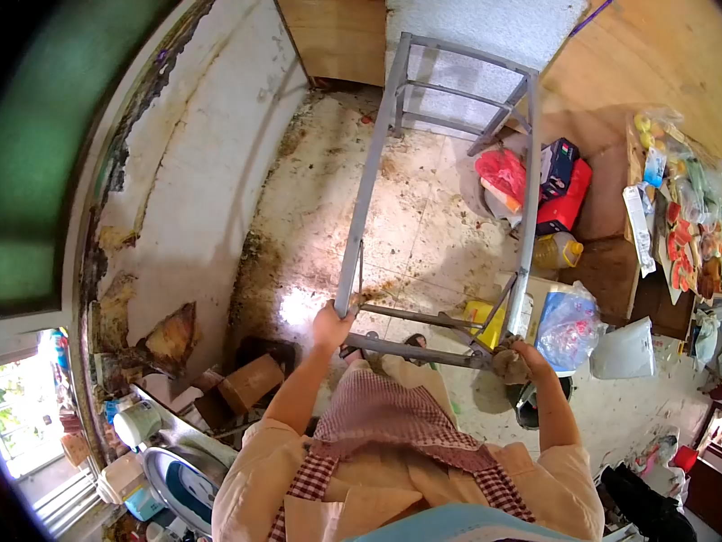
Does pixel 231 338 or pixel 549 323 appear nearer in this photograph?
pixel 549 323

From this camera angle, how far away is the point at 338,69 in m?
1.14

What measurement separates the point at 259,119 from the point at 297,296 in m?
0.84

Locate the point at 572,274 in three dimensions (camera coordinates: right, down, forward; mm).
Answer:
(971, 11, 1007)

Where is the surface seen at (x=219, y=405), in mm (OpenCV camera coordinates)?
(-553, 502, 868)

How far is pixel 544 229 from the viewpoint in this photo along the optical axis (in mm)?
1076

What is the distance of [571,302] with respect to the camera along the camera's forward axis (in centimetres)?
73.1

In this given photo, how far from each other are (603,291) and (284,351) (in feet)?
4.83

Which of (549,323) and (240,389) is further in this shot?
(240,389)

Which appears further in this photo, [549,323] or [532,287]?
[532,287]

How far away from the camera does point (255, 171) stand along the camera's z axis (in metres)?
1.19

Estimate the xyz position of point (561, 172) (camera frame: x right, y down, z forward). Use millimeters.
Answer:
(854, -436, 909)

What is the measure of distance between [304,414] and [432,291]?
0.95 m

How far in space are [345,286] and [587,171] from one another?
125.8 centimetres

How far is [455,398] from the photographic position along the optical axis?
3.980ft

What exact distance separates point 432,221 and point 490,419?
43.86 inches

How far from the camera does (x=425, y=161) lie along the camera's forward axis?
1.23m

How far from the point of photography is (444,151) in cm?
125.2

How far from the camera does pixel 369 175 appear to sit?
57.4 cm

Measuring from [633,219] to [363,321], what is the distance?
3.897 ft

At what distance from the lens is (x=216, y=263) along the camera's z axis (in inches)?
43.43
